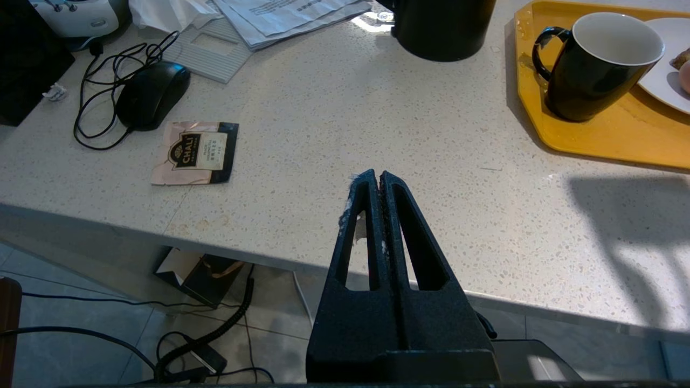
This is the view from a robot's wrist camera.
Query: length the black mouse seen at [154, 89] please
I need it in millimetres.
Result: Roughly 111 millimeters.
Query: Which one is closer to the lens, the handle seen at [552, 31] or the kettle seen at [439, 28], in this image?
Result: The handle.
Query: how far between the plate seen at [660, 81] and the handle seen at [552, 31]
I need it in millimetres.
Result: Roughly 182 millimeters.
